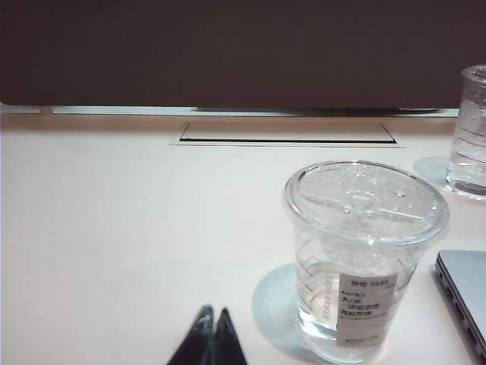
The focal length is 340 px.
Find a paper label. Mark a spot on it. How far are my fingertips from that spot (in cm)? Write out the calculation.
Where the fingertips would meet: at (215, 321), depth ≈ 9.5 cm
Paper label: at (365, 296), depth ≈ 20.4 cm
Ahead = object depth − fingertip depth = 20.4 − 9.5 = 10.9 cm
Right of the fingertips ≈ 7.8 cm
Down from the fingertips ≈ 2.8 cm
Total distance = √(ahead² + right² + down²) = √(10.9² + 7.8² + 2.8²) = 13.7 cm
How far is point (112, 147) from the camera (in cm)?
59.9
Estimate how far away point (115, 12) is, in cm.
63.3
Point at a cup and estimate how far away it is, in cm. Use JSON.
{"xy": [367, 218], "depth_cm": 19.4}
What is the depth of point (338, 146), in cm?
59.6
